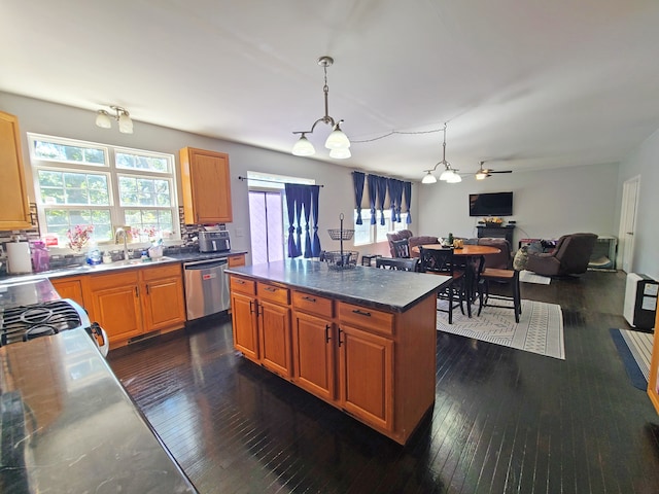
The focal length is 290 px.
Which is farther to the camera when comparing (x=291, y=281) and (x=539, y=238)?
(x=539, y=238)

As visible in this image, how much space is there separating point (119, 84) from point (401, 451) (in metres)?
3.57

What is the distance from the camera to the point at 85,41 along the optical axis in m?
1.93

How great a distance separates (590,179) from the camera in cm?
731

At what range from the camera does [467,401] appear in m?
2.09

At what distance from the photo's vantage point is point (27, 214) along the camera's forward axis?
2617mm

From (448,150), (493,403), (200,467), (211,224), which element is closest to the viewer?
(200,467)

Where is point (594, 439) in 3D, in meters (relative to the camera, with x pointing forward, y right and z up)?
(1.72, 1.59, -1.16)

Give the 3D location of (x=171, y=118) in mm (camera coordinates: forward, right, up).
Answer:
(3391, -1874, 1520)

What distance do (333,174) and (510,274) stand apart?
3960 mm

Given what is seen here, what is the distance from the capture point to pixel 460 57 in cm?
218

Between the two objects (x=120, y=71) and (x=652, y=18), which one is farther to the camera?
(x=120, y=71)

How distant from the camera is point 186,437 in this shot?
1791 mm

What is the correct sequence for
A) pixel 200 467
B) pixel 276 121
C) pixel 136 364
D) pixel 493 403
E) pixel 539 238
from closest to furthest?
pixel 200 467 < pixel 493 403 < pixel 136 364 < pixel 276 121 < pixel 539 238

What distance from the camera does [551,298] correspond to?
4.45 meters

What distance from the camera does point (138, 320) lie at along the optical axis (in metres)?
3.11

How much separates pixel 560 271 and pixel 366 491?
20.7ft

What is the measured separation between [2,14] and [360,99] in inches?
101

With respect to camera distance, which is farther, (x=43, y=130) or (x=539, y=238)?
(x=539, y=238)

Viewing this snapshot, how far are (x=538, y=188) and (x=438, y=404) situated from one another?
8219 millimetres

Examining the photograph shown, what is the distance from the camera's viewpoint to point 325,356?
195cm

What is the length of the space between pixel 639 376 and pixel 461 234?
7245mm

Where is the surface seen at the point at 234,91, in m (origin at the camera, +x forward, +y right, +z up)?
(2.68, -0.89, 1.46)
